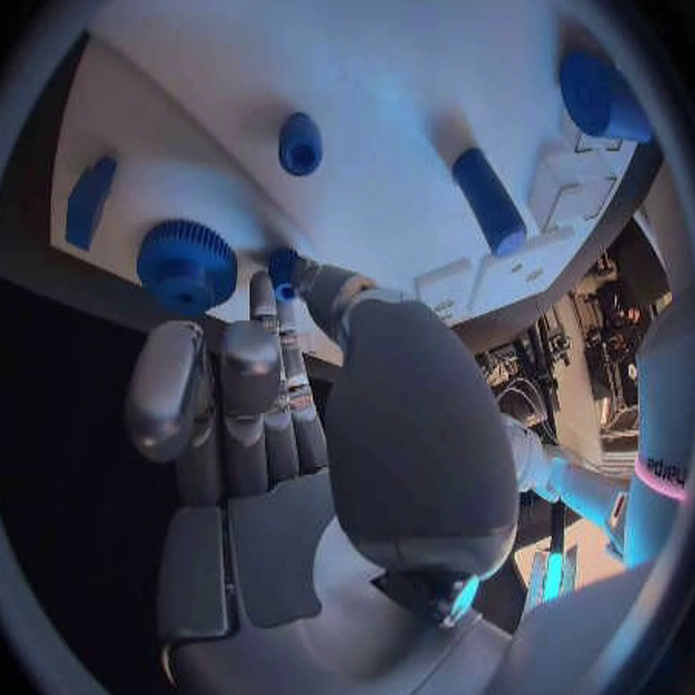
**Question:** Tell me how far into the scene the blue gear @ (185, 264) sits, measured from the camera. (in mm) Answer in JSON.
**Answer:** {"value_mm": 83}

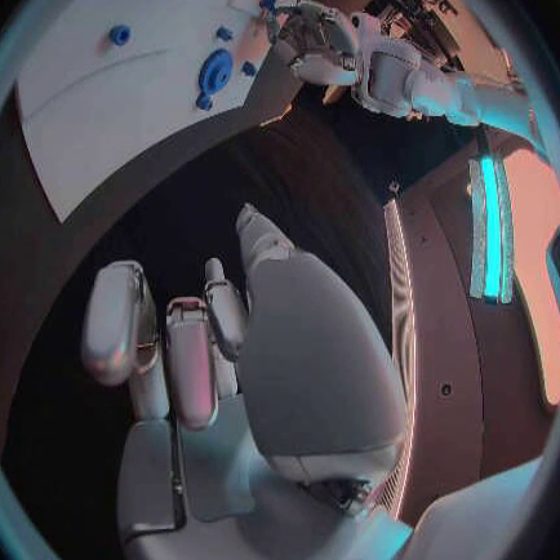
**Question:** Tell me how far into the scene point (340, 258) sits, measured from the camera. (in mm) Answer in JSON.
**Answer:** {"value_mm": 1235}

